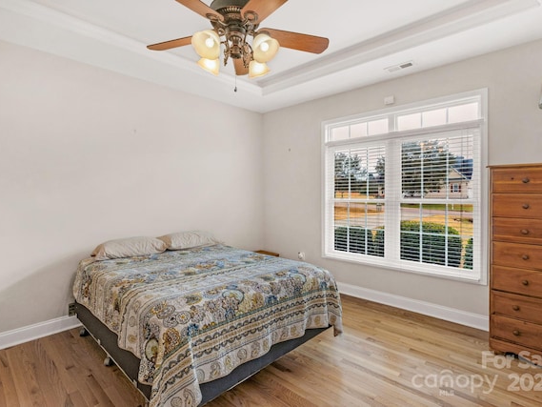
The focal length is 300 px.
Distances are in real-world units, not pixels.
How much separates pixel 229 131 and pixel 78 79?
1.93 meters

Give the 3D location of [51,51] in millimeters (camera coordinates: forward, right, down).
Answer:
(2890, -2074, -1435)

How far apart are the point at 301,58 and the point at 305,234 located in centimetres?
234

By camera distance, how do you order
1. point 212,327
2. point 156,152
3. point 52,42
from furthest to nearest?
1. point 156,152
2. point 52,42
3. point 212,327

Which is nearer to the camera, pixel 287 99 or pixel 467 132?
pixel 467 132

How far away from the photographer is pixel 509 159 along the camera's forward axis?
108 inches

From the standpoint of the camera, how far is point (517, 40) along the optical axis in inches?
102

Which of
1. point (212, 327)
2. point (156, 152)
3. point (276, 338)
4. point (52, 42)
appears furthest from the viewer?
point (156, 152)

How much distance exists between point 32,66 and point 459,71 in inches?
161

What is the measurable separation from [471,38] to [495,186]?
129 cm

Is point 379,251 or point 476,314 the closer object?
point 476,314

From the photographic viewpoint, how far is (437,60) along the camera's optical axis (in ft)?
9.76

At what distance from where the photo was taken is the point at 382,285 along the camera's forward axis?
3.62 meters

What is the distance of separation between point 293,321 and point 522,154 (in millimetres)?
2497

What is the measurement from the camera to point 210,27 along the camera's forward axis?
2.79 m

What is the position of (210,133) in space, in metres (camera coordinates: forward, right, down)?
(4.24, -0.84, -0.97)

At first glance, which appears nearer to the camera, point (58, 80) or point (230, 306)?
point (230, 306)

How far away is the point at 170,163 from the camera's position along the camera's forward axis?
380 cm

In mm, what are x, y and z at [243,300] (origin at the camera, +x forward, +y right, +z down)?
(2015, -183, 648)

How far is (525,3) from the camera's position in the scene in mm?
2143

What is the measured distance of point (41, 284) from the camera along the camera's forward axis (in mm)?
2882

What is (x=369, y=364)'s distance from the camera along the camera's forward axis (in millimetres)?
2325

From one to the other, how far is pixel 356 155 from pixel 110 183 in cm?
294
